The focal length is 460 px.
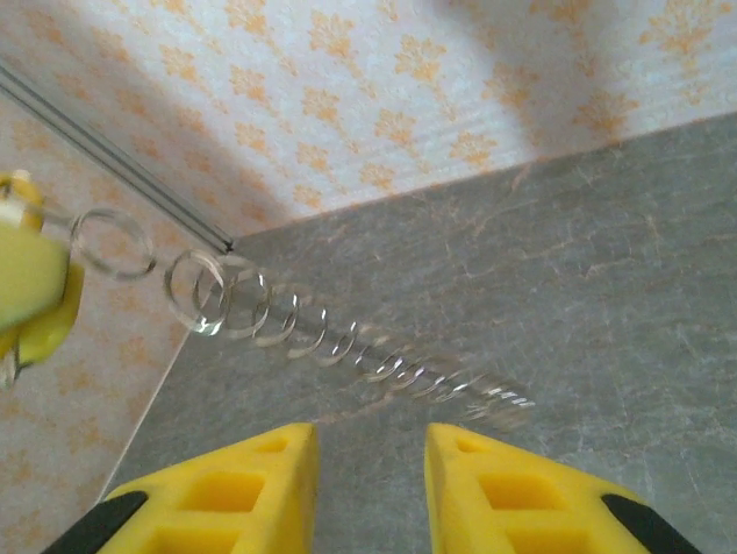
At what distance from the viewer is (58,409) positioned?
27.38 inches

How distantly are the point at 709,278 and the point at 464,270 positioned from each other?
0.21 meters

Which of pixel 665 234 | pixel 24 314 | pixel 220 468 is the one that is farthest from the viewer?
pixel 665 234

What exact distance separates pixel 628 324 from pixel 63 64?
0.76 m

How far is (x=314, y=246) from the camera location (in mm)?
685

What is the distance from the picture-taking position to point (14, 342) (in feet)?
0.36

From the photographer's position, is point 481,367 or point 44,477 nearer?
point 481,367

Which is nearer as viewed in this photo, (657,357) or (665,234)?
(657,357)

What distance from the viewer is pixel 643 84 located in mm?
402

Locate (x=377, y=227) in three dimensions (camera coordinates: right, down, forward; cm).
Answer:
(1.2, -6.7, 61.7)

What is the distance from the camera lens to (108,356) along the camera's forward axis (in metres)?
0.76

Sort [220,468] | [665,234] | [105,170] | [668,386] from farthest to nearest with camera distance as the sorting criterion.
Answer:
[105,170], [665,234], [668,386], [220,468]

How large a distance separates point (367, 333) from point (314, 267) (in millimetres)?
180

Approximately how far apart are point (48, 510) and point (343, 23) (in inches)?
30.86

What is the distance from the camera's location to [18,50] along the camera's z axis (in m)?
0.63

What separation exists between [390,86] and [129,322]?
0.60 m

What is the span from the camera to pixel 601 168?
44.6 centimetres

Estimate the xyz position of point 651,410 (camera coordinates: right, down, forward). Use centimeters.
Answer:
(19.3, 9.1, 30.6)

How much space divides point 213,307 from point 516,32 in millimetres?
606

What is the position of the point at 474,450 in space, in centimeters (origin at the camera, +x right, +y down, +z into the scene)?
(1.8, 3.0, 7.9)

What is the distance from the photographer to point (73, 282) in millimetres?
109

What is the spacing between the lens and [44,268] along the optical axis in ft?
0.34

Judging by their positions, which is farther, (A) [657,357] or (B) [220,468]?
(A) [657,357]
